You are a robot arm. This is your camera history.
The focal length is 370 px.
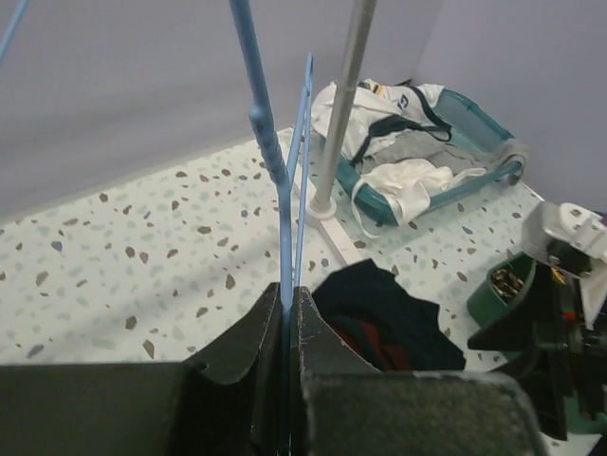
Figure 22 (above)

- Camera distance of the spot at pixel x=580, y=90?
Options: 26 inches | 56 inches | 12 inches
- 26 inches
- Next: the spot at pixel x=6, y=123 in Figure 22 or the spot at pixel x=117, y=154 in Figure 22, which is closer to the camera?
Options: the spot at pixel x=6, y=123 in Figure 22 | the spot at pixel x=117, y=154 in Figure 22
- the spot at pixel x=6, y=123 in Figure 22
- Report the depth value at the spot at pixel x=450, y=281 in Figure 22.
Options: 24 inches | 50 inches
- 24 inches
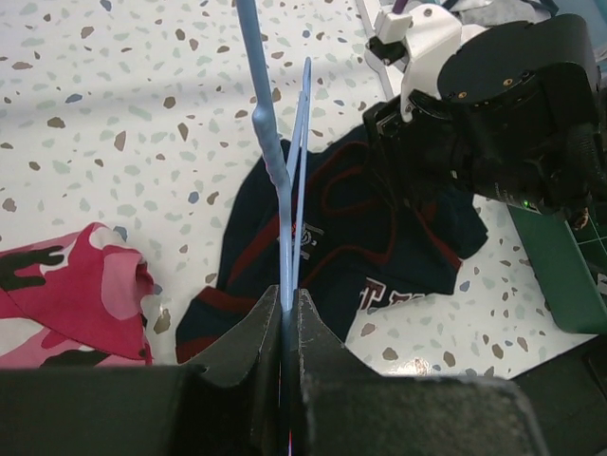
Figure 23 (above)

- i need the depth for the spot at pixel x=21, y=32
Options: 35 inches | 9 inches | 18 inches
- 18 inches
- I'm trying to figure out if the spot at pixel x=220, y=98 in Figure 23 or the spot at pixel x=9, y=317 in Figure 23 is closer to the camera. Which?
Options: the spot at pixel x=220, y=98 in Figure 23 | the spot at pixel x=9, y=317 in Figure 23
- the spot at pixel x=9, y=317 in Figure 23
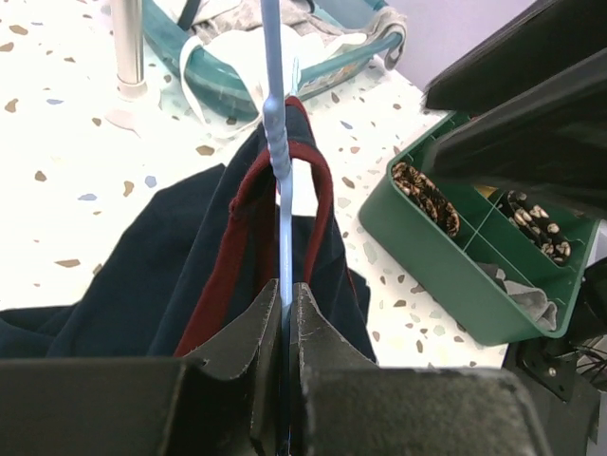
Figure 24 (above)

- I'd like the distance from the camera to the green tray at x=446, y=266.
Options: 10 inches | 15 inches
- 15 inches
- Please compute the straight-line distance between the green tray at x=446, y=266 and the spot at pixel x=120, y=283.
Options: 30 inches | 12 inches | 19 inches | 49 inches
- 12 inches
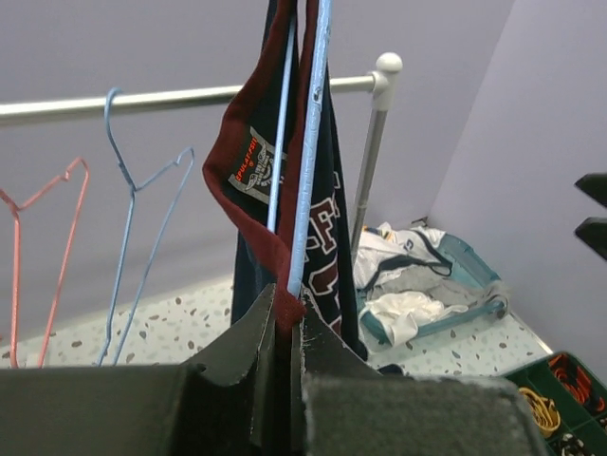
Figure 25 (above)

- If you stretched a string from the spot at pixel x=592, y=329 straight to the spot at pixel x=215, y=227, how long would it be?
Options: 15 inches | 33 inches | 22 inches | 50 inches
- 33 inches
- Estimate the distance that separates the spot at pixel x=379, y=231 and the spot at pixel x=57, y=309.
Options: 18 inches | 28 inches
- 28 inches
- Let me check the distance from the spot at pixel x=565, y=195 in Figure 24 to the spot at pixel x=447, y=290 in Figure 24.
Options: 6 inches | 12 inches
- 12 inches
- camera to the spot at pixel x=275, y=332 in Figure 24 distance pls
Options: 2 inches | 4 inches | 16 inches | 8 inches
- 4 inches
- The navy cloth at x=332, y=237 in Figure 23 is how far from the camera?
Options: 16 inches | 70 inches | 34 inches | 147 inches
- 16 inches
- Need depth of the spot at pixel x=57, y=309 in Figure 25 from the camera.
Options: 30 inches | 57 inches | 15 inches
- 30 inches
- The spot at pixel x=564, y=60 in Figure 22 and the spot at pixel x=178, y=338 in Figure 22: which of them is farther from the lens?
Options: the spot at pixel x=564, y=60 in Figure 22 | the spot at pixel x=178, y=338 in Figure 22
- the spot at pixel x=564, y=60 in Figure 22
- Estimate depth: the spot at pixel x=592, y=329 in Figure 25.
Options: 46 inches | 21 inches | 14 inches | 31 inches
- 31 inches
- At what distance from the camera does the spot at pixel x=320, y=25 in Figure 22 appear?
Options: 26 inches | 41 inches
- 26 inches
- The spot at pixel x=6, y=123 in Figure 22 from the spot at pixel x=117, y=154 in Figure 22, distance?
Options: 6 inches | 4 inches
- 6 inches
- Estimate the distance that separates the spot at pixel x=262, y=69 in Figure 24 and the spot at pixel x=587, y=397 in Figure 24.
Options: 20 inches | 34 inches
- 20 inches
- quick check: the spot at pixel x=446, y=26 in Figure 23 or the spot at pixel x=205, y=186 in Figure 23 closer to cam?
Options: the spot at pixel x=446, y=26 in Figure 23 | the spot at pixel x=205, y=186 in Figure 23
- the spot at pixel x=446, y=26 in Figure 23
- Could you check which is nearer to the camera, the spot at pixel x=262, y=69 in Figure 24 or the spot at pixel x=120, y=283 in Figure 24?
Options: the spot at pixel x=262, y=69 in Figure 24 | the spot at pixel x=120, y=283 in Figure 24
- the spot at pixel x=120, y=283 in Figure 24
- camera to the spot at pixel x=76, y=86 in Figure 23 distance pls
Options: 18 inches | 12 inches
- 18 inches
